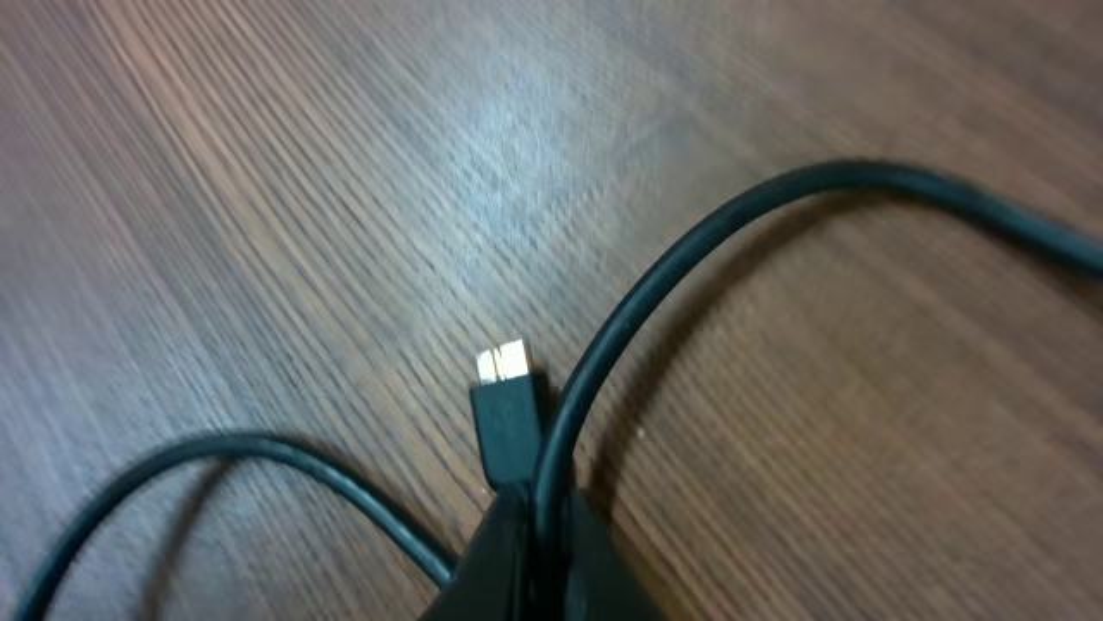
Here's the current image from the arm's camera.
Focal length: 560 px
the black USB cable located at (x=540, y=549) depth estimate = 9 centimetres.
